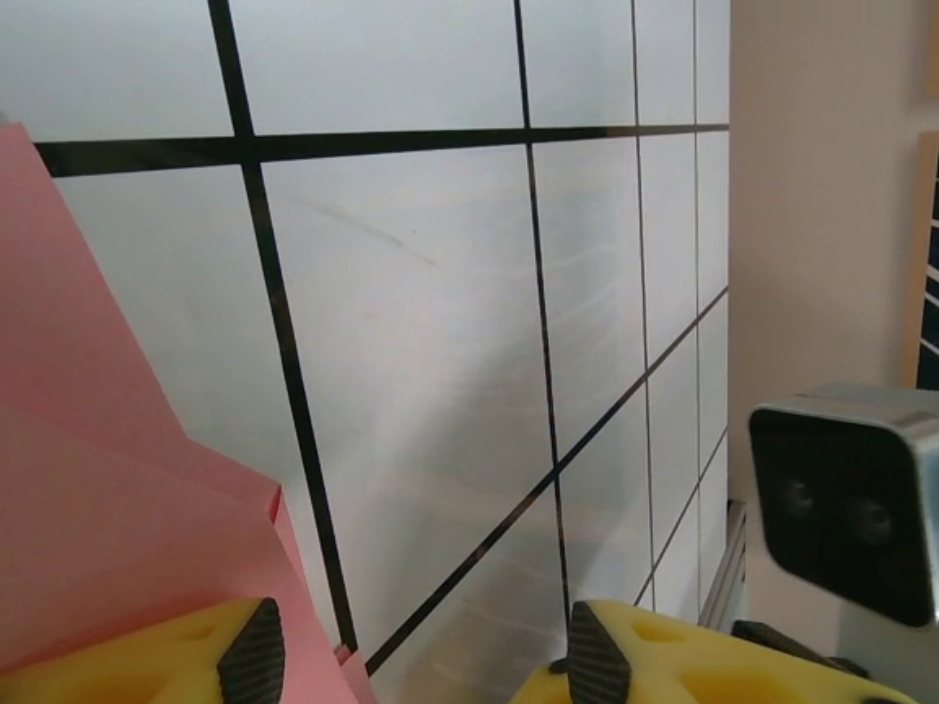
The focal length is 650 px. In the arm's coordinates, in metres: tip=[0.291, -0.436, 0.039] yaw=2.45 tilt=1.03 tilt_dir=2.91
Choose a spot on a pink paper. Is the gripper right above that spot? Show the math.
Pink paper: at (39, 537)
Where the gripper would land: (292, 589)
Offset right in the image ≈ -0.040 m
Offset up in the image ≈ 0.019 m
Image right, in the arm's axes = (cos(yaw), sin(yaw)) = (cos(2.45), sin(2.45)) = (-0.770, 0.638)
Image up, in the arm's axes = (-sin(yaw), cos(yaw)) = (-0.638, -0.770)
Move = offset right · image right + offset up · image up = -0.040 · (-0.770, 0.638) + 0.019 · (-0.638, -0.770) = (0.019, -0.040) m
Goal = tip + move = (0.291, -0.436) + (0.019, -0.040) = (0.310, -0.476) m
Length of the move = √(0.019² + (-0.040)²) = 0.044 m
Lined up (within 0.02 m)? 0.044 ≥ 0.02, so no
